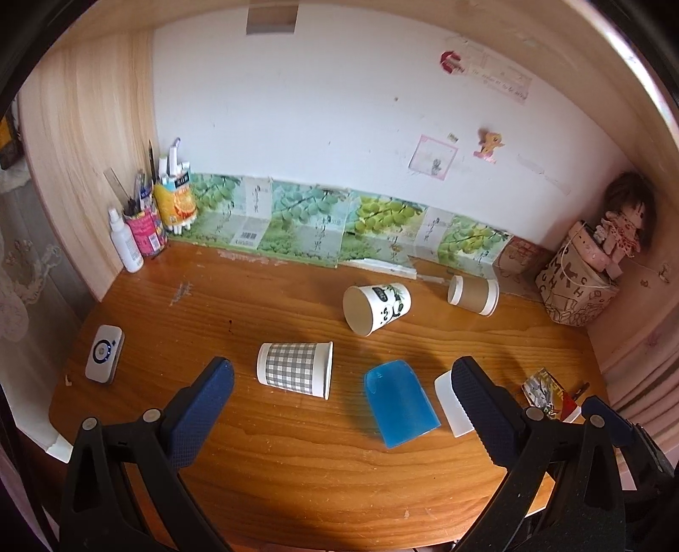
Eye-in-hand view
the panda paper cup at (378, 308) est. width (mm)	62
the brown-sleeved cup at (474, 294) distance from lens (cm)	40.7
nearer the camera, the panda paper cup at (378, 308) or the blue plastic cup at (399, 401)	blue plastic cup
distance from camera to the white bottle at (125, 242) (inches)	13.7
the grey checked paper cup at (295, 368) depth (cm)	28.1
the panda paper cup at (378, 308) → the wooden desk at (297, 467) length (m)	0.234
